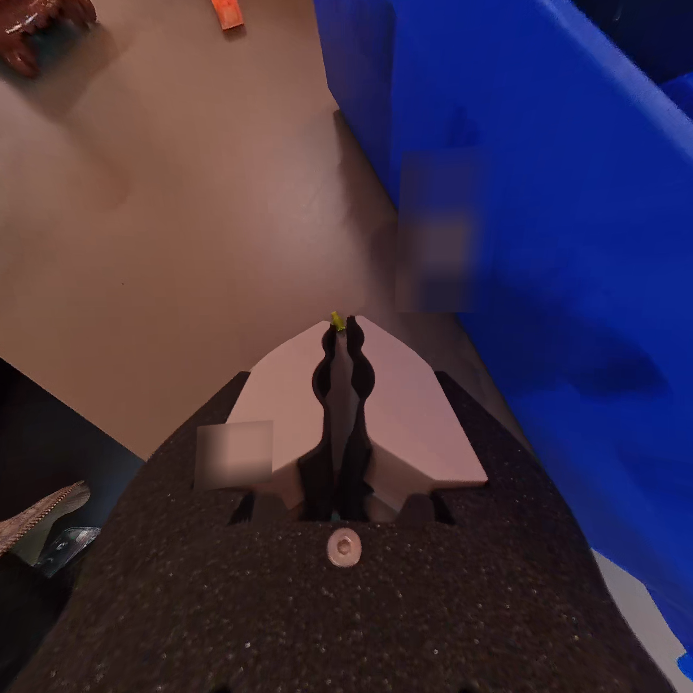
Prompt: Compute the depth of the orange brick at column 227, row 15 in camera coordinates. Give it in centimeters. Leave out the unit.
Response: 19.6

Prompt: What distance separates pixel column 320, row 251 from the camera in centimeters? Leave out the unit.
Response: 15.9

Prompt: Give me the depth of the tan table at column 187, row 225. Give it in centimeters. Leave out the unit.
Response: 16.7

